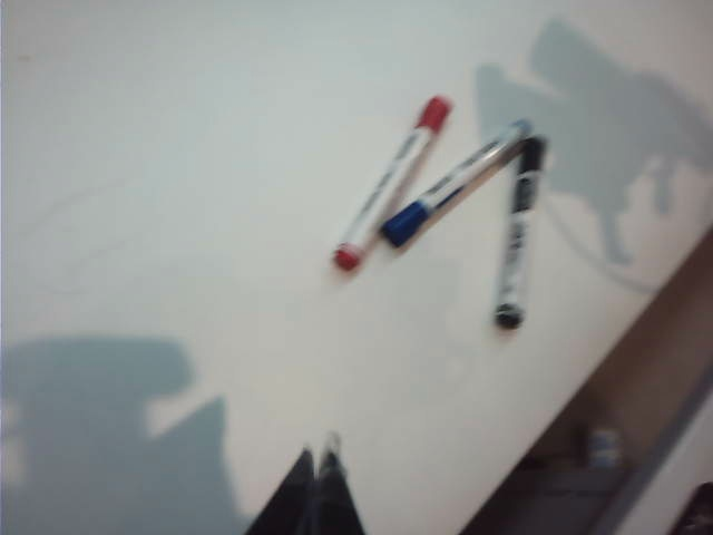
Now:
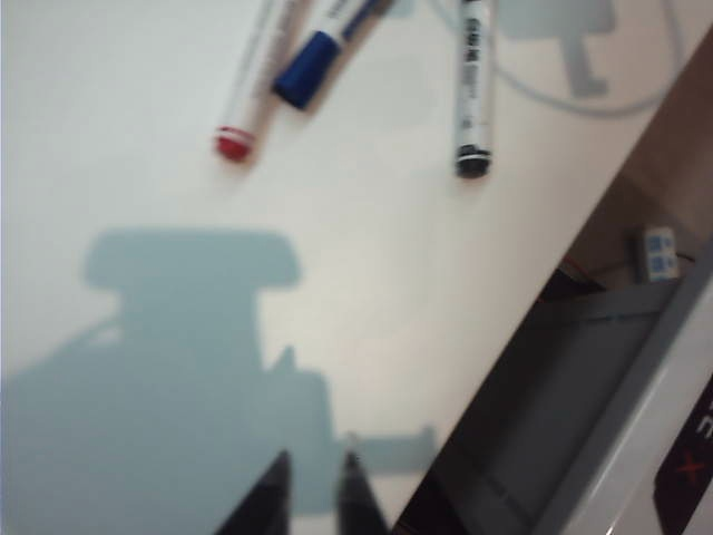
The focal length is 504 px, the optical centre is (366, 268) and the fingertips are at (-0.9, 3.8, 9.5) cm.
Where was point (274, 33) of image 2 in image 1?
[391, 193]
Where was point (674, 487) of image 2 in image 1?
out of view
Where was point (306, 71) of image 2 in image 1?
[407, 224]
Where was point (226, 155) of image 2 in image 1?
[340, 264]
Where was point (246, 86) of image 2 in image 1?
[365, 221]
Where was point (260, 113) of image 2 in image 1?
[370, 242]
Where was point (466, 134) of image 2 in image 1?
[506, 296]
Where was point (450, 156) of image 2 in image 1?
[490, 309]
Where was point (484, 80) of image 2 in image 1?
[523, 263]
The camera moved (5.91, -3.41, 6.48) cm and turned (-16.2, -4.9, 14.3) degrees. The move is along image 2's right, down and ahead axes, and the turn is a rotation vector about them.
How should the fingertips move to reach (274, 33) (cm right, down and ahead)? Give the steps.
Same point in image 1: (391, 193)
Lens distortion: small
With the camera's turn undone = (391, 193) rotated by (16.2, 4.9, -14.3) degrees = (398, 27)
Shift in x = 398 - 274 = 124 px
Pixels from centre = 398 - 366 = 32 px
Depth = (focal length * move right - pixels from centre * move ahead) / shift = (504 * 5.91 - 32 * 6.48) / 124 = (2978.64 - 207.36) / 124 = 2771.28 / 124 = 22.3 cm
Right of the camera = (x - centre x) * depth / focal length = (274 - 366) * 22.3 / 504 = -4.1 cm
Down from the camera = (y - centre y) * depth / focal length = (33 - 268) * 22.3 / 504 = -10.4 cm
Offset = (right, down, depth) - fingertips = (-4.1, -10.4, 22.3) - (-0.9, 3.8, 9.5) = (-3.2, -14.2, 12.8) cm
Is that point where the fingertips would close? no
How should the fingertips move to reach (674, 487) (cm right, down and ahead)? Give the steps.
Same point in image 1: out of view, so can't triangulate
Depth by eye ≈ 24.9 cm
Right of the camera = (x - centre x) * depth / focal length = (674 - 366) * 24.9 / 504 = 15.2 cm
Down from the camera = (y - centre y) * depth / focal length = (487 - 268) * 24.9 / 504 = 10.8 cm
Offset = (right, down, depth) - fingertips = (15.2, 10.8, 24.9) - (-0.9, 3.8, 9.5) = (16.1, 7.0, 15.4) cm
Is that point where the fingertips would close? no
